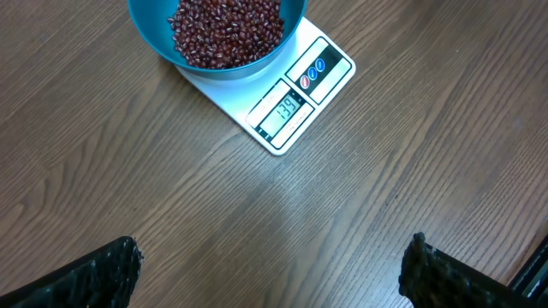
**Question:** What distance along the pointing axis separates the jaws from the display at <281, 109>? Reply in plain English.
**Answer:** The forward distance from the fingertips along the approach axis to the display at <281, 109> is 24.8 cm.

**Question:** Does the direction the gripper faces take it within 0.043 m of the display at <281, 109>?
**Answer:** yes

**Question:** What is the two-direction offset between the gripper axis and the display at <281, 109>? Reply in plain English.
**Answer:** In the gripper frame, pointing the fingers straight at the display at <281, 109> calls for a shift of 0.7 cm right and 2.4 cm down.

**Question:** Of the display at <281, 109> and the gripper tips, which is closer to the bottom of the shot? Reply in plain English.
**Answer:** The gripper tips are nearer the bottom of the shot than the display at <281, 109>.

